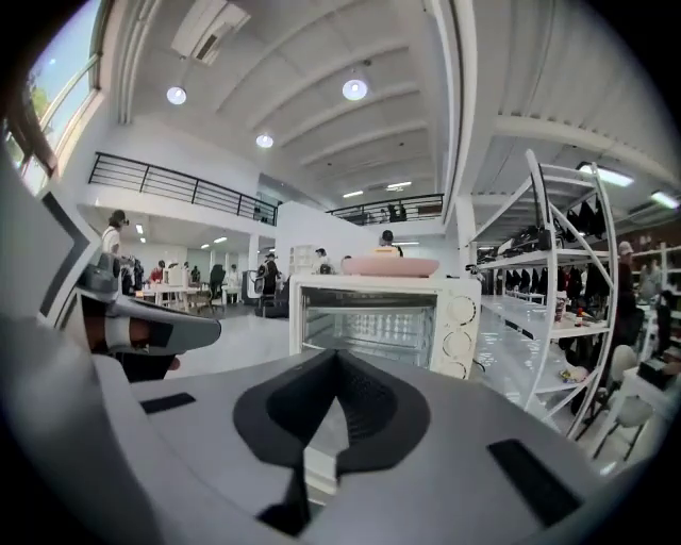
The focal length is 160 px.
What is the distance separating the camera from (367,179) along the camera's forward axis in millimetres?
6672

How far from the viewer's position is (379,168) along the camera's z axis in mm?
5913

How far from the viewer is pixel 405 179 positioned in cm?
624.8

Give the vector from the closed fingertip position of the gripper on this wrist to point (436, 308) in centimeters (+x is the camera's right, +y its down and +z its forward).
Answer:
(19.1, 1.9, 16.7)

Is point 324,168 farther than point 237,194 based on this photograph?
Yes

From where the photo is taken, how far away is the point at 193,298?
3.131 m

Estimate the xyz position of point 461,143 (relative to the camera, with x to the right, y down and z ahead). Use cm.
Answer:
(142.9, -148.9, 131.9)

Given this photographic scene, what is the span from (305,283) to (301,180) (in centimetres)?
719.6

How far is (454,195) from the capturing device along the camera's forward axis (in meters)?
2.240

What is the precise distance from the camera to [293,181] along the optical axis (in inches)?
236.09

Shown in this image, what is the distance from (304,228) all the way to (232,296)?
3.239 metres

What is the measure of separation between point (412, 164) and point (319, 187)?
13.631 ft

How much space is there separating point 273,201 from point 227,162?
7.885ft

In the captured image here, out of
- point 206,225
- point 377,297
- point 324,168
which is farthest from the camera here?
point 324,168

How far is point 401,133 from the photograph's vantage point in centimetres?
412.3

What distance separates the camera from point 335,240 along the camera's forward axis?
435.2cm

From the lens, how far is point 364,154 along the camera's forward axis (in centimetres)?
530.4

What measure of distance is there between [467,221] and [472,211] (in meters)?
0.210

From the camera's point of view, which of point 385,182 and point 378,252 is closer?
point 378,252

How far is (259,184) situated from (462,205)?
668.3cm

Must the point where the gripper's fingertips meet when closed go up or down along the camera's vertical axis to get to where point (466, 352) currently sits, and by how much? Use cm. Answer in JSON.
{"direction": "down", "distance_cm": 9.7}

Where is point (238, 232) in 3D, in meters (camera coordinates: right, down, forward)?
(-3.279, -1.234, 4.720)

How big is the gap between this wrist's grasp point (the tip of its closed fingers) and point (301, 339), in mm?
339

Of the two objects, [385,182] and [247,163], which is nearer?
[247,163]

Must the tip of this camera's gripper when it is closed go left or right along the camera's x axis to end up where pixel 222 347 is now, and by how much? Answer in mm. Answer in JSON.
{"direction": "left", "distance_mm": 428}

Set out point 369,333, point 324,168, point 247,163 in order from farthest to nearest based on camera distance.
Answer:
point 324,168 → point 247,163 → point 369,333

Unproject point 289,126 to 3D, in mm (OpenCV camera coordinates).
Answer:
(-1632, -4790, 4177)
